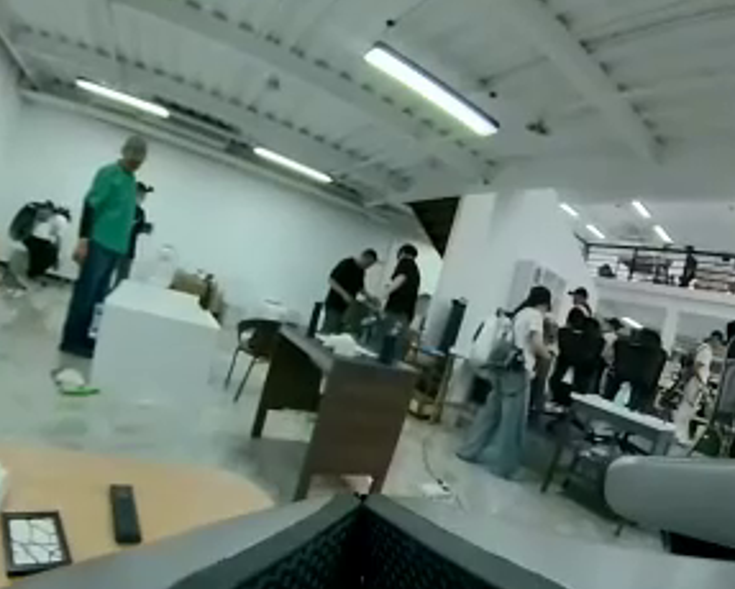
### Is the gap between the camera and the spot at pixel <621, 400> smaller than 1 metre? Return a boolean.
false

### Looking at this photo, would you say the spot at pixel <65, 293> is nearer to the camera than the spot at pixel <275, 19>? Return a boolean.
false

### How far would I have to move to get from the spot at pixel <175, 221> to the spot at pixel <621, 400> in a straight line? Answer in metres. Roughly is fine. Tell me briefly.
Estimated: 5.6 metres.

